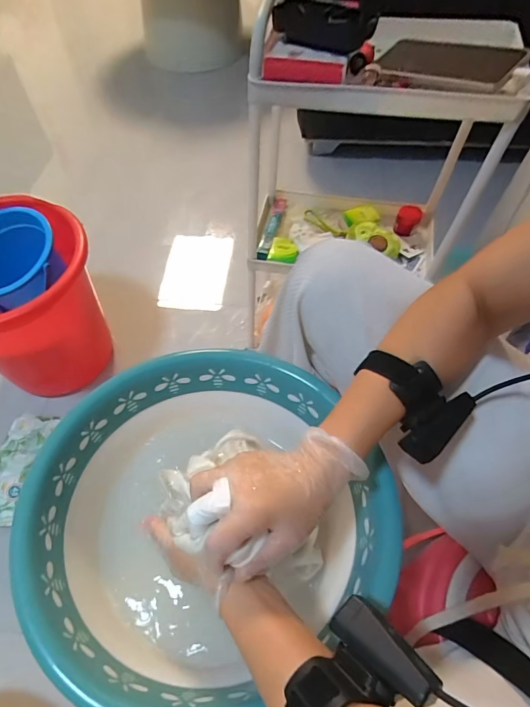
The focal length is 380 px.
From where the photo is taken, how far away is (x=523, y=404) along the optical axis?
0.382 m

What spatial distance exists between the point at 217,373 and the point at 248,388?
0.141 feet

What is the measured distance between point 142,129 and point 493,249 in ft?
6.114

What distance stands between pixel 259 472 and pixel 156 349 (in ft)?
2.532

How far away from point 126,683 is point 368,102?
63.6cm

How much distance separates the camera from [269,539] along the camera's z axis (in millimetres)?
287

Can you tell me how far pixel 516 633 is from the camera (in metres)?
0.338

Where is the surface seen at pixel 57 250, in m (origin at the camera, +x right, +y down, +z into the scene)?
(-0.452, -0.207, 0.829)

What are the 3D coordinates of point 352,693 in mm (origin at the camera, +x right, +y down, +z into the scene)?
(53, 209, 206)

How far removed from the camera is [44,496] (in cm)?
36.5

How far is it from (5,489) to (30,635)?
0.510m

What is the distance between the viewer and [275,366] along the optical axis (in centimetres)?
45.5

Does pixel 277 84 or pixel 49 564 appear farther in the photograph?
pixel 277 84

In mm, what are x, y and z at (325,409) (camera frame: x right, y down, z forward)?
(66, 71, 440)

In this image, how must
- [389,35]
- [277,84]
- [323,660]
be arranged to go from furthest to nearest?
[389,35] → [277,84] → [323,660]

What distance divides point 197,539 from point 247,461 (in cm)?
7.6

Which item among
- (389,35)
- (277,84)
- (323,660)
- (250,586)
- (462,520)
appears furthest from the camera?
(389,35)

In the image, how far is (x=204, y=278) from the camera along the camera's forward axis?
1.876m

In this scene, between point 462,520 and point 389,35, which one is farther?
point 389,35

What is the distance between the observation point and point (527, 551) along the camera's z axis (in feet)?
1.073

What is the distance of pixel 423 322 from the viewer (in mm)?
368

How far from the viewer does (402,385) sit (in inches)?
13.03

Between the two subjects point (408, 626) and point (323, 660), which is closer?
point (323, 660)
